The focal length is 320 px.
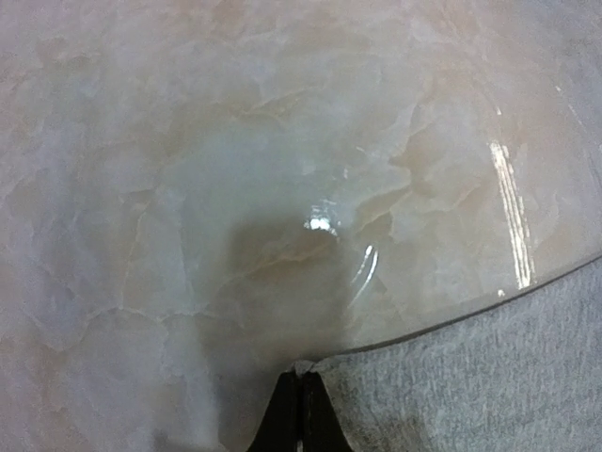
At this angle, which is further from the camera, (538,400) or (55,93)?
(55,93)

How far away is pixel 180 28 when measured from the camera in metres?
0.111

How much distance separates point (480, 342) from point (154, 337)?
0.369 ft

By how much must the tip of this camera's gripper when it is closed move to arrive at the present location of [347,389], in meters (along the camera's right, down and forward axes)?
(0.015, 0.002, 0.000)

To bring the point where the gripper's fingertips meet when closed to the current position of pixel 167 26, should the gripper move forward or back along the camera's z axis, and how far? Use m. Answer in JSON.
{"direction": "forward", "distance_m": 0.018}

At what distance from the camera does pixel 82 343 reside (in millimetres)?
99

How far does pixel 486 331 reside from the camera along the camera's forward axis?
0.093 metres

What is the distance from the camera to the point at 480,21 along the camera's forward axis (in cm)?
10.9

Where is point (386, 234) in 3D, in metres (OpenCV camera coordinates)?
(0.028, 0.005, 0.101)

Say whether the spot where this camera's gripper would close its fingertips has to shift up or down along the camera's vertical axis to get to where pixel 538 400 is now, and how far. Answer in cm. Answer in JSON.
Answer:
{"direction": "down", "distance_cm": 1.8}

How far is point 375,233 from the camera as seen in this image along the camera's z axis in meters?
0.101

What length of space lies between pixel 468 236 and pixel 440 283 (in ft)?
0.063

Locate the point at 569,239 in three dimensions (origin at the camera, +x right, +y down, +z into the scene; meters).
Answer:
(0.111, 0.008, 0.098)

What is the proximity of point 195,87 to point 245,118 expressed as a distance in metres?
0.025

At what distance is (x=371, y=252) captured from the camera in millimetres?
100

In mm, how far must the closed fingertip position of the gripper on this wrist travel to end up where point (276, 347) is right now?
15

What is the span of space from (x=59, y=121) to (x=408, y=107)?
14.3cm

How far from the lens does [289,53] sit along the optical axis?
108 millimetres

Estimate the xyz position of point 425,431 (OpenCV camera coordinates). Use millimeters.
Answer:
(44, 73, 89)

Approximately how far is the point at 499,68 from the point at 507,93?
12mm

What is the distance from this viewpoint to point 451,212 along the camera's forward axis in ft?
0.331

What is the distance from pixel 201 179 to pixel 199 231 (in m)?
0.017

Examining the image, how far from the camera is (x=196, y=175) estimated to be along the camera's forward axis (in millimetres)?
104
